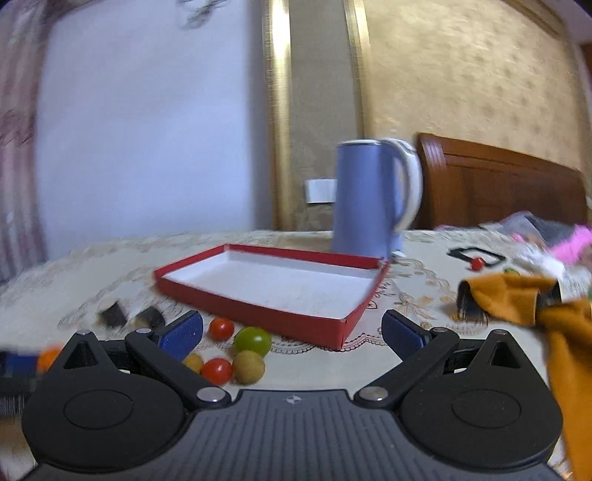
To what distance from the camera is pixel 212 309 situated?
33.2 centimetres

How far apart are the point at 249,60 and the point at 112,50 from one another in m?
0.707

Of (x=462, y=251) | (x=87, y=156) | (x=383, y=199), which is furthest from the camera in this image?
(x=87, y=156)

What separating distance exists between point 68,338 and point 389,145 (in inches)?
22.87

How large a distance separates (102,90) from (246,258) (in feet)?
3.795

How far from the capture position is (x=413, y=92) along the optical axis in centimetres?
104.7

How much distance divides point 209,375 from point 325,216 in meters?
0.920

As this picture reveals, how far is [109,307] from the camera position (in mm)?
290

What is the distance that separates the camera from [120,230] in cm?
106.8

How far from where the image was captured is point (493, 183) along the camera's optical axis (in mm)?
1097

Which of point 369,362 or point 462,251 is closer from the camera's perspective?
point 369,362

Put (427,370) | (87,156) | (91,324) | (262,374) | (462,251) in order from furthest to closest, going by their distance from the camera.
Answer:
(87,156), (462,251), (91,324), (262,374), (427,370)

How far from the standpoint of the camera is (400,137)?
108.6 centimetres

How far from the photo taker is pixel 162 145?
1.020 meters

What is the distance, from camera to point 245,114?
1.034m

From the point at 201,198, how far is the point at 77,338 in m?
1.089

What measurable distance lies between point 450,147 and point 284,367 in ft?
4.083

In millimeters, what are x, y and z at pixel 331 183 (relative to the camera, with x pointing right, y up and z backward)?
(150, 245, -1042)

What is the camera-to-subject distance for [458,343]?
79 millimetres

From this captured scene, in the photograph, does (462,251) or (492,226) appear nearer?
(462,251)

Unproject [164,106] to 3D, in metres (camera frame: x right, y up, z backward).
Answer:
(-0.547, 0.597, -0.981)

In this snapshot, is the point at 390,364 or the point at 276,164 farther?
the point at 276,164

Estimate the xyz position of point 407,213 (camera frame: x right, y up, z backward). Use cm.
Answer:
(20.1, 5.9, -45.4)
